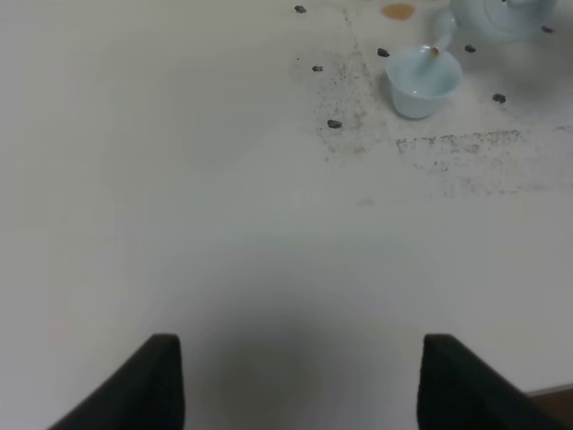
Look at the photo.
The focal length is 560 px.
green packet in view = No
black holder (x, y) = Black holder not found
